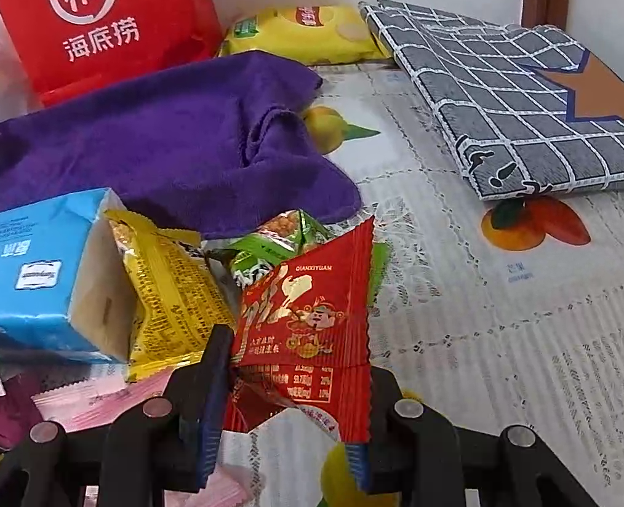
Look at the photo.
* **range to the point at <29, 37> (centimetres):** 28
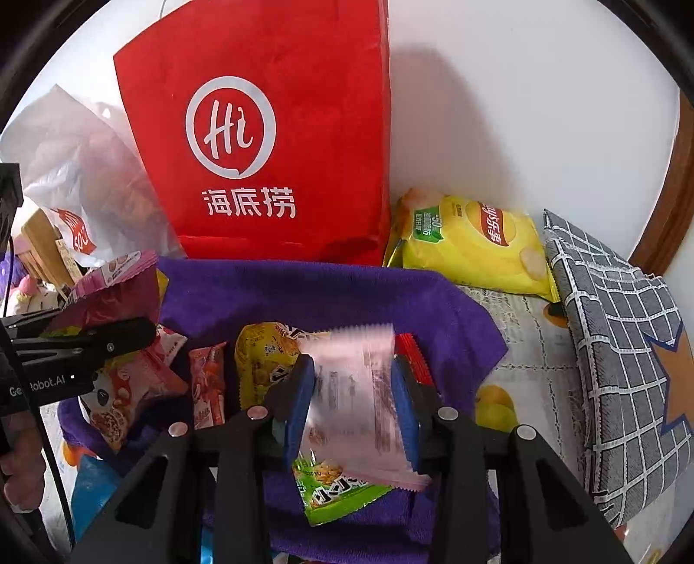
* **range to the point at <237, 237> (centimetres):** 23
